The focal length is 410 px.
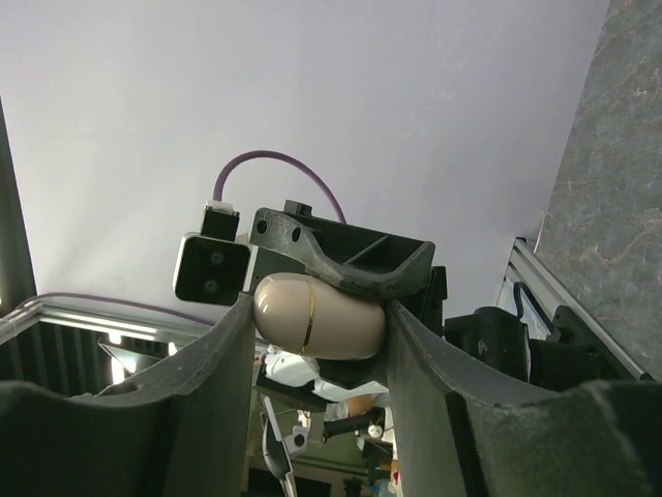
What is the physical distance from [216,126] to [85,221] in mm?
331

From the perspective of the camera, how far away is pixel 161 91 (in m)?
0.664

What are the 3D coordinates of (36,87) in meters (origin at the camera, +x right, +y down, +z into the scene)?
(-0.504, -0.279, 0.690)

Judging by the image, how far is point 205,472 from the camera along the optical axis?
74 mm

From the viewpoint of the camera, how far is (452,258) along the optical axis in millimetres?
712

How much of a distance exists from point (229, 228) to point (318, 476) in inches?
130.00

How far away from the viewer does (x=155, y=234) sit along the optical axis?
0.757 m

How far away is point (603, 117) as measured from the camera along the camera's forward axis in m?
0.465

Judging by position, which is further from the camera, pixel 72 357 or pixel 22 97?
pixel 72 357

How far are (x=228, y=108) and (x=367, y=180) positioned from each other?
259 millimetres

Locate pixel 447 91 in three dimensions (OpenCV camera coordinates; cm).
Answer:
(18.2, -24.2, 61.8)

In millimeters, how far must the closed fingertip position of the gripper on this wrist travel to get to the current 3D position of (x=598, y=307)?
399

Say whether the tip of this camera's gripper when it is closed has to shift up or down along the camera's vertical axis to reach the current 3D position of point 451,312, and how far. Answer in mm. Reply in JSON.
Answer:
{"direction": "down", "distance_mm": 96}

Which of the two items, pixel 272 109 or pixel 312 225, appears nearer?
pixel 312 225

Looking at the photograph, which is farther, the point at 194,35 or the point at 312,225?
the point at 194,35

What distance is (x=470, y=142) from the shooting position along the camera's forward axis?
63.9cm

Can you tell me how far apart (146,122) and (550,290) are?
0.680m

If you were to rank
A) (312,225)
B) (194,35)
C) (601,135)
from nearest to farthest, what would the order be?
1. (312,225)
2. (601,135)
3. (194,35)

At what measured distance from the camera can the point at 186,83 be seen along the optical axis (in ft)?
2.150

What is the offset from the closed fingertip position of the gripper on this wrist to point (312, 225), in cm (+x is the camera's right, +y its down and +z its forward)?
(-0.7, -3.3, 6.4)

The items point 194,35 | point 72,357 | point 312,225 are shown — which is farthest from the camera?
point 72,357

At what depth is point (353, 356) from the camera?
0.422 feet

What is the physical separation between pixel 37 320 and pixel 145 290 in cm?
23.0

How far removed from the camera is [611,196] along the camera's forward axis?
42.7 cm

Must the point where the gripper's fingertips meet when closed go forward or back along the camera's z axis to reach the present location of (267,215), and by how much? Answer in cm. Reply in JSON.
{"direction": "forward", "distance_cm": 7.4}

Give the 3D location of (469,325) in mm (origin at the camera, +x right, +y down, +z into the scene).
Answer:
(132, 72, 381)

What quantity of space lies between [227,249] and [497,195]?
537mm
